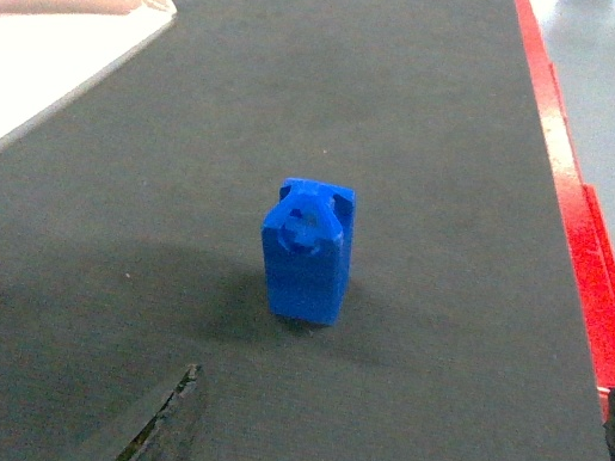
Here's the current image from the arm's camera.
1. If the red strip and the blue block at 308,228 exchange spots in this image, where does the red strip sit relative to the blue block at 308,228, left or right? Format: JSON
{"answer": "left"}
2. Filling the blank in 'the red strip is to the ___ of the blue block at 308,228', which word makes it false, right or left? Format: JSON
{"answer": "left"}
